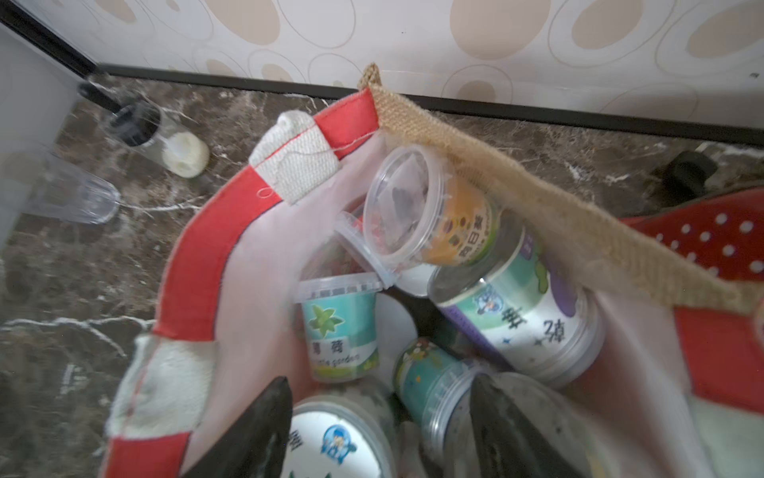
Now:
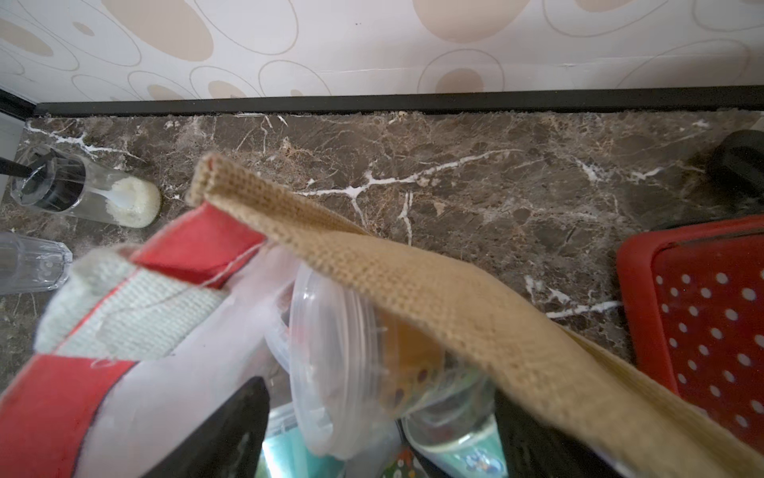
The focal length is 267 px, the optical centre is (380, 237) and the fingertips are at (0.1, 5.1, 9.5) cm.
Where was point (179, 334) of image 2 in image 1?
[306, 188]
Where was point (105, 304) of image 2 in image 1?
[290, 143]
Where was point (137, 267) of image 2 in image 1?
[315, 123]
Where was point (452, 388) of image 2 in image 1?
[474, 249]
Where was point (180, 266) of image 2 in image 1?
[330, 134]
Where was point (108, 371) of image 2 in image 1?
[260, 203]
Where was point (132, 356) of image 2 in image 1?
[281, 193]
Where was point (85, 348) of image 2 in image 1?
[267, 173]
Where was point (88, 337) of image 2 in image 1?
[272, 165]
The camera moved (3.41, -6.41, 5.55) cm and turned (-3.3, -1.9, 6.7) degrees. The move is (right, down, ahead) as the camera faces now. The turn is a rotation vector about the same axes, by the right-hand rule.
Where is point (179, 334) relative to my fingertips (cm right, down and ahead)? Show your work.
In image 1: (306, 188)
Lens distortion: small, but non-square pixels can throw off triangulation
Depth by eye ~ 10.0 cm
Right of the camera ~ -7.5 cm
Down from the camera ~ 3.4 cm
From the fingertips = (right, down, depth) - fingertips = (-7.5, 3.4, 10.0) - (0.1, 5.1, 9.5) = (-7.6, -1.7, 0.5) cm
Would closing now pinch that exact spot? no
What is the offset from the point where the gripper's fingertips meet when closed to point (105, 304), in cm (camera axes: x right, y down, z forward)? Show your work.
In image 1: (290, 143)
Lens distortion: small
With the camera's turn undone = (290, 143) rotated by (3.3, 1.9, -6.7) degrees = (287, 137)
Shift in x = 287 - 105 = 182 px
Pixels from centre = 287 - 380 = -93 px
Depth = (focal length * move right - pixels from centre * move ahead) / shift = (267 * 3.41 - (-93) * 5.55) / 182 = (910.47 - (-516.15)) / 182 = 1426.62 / 182 = 7.8 cm
Right of the camera ~ -8.0 cm
Down from the camera ~ 1.8 cm
From the fingertips = (right, down, depth) - fingertips = (-8.0, 1.8, 7.8) - (0.1, 5.1, 9.5) = (-8.1, -3.3, -1.7) cm
Would closing now pinch that exact spot? no
